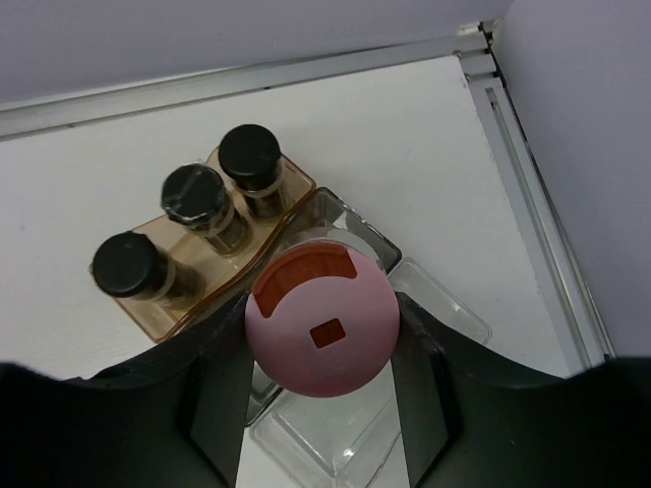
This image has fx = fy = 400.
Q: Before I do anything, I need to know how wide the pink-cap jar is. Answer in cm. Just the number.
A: 4.5
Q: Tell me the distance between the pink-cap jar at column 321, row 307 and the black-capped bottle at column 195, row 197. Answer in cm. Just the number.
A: 16.0
